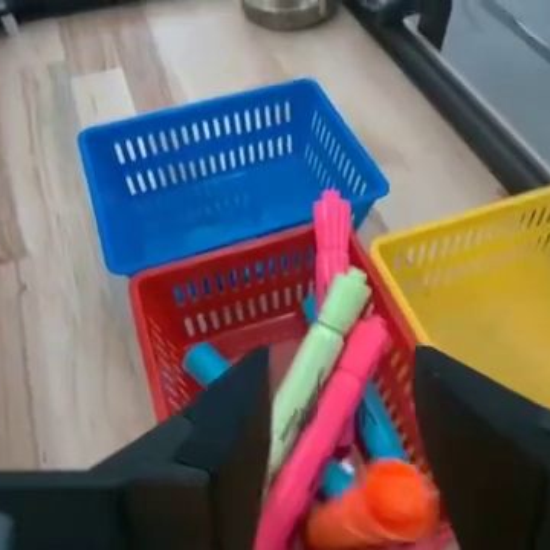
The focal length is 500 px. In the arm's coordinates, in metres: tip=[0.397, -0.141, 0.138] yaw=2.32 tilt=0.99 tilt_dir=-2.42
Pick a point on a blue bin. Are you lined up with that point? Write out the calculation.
Blue bin: pixel (210, 170)
Where the gripper would land, going straight down: (308, 487)
Offset right in the image ≈ -0.065 m
Offset up in the image ≈ 0.208 m
Image right, in the arm's axes = (cos(yaw), sin(yaw)) = (cos(2.32), sin(2.32)) = (-0.681, 0.732)
Image up, in the arm's axes = (-sin(yaw), cos(yaw)) = (-0.732, -0.681)
Move = offset right * image right + offset up * image up = -0.065 * (-0.681, 0.732) + 0.208 * (-0.732, -0.681) = (-0.108, -0.189) m
Target = tip + move = (0.397, -0.141) + (-0.108, -0.189) = (0.289, -0.330) m
Distance to move = sqrt((-0.108)^2 + (-0.189)^2) = 0.218 m
Lined up (within 0.02 m)? 0.218 >= 0.02, so no
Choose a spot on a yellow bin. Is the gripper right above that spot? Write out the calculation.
Yellow bin: pixel (549, 284)
Where the gripper would land, going straight down: (308, 487)
Offset right in the image ≈ 0.148 m
Offset up in the image ≈ 0.122 m
Image right, in the arm's axes = (cos(yaw), sin(yaw)) = (cos(2.32), sin(2.32)) = (-0.681, 0.732)
Image up, in the arm's axes = (-sin(yaw), cos(yaw)) = (-0.732, -0.681)
Move = offset right * image right + offset up * image up = 0.148 * (-0.681, 0.732) + 0.122 * (-0.732, -0.681) = (-0.190, 0.025) m
Target = tip + move = (0.397, -0.141) + (-0.190, 0.025) = (0.207, -0.116) m
Distance to move = sqrt((-0.190)^2 + 0.025^2) = 0.192 m
Lined up (within 0.02 m)? 0.192 >= 0.02, so no
